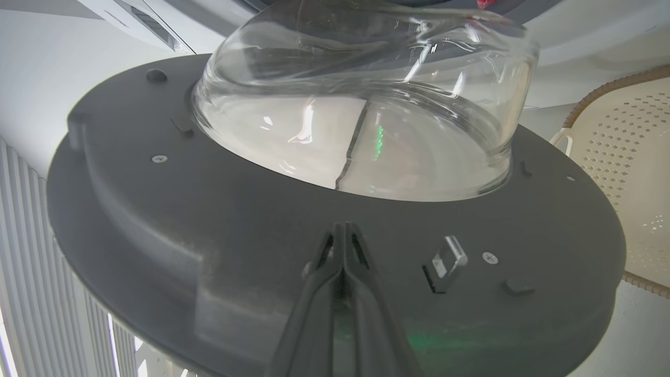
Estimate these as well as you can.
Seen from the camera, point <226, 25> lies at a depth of 13.0 in.
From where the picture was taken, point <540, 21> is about 10.2 in away.
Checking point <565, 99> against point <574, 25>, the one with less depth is point <574, 25>.
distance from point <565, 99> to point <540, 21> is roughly 9.6 in
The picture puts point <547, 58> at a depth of 12.5 in.
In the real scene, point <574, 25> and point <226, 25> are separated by 15.9 in, point to point.
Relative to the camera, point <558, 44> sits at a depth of 11.4 in.
